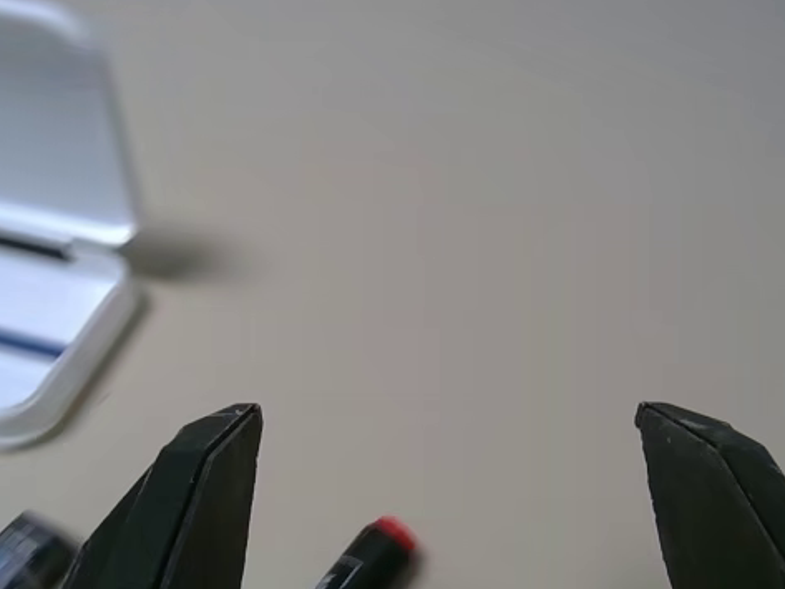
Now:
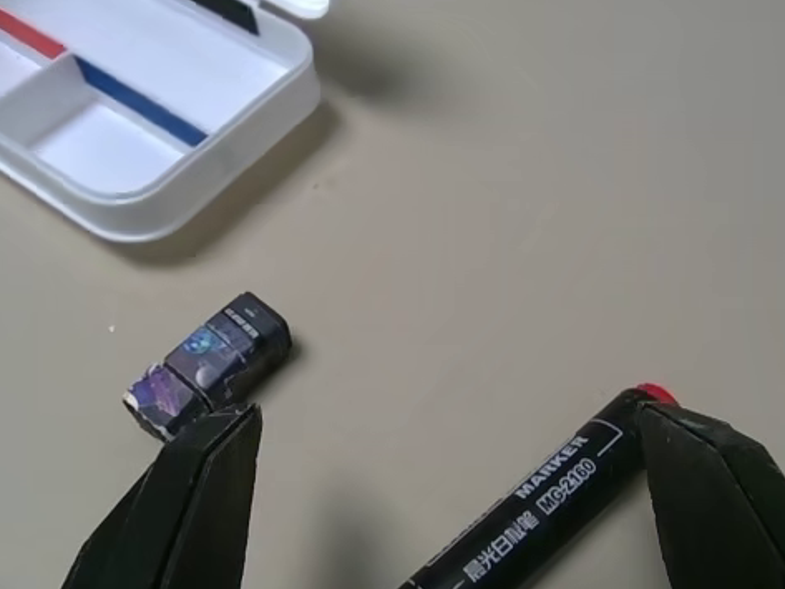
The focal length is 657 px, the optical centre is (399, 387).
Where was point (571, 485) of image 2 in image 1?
out of view
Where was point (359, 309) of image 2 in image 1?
hidden
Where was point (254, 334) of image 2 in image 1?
[34, 546]
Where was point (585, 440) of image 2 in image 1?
[334, 575]
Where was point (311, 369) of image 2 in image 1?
hidden
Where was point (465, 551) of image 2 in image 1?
out of view
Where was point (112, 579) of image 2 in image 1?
on the gripper
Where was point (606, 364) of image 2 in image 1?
[354, 506]
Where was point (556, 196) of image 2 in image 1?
[300, 376]
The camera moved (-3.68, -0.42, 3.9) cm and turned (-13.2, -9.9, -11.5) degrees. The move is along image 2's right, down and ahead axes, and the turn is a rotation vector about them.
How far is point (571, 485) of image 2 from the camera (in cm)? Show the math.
In image 1: out of view, so can't triangulate
Depth ≈ 15.2 cm
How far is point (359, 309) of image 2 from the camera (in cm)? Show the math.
In image 1: hidden, so can't triangulate
Depth ≈ 18.6 cm
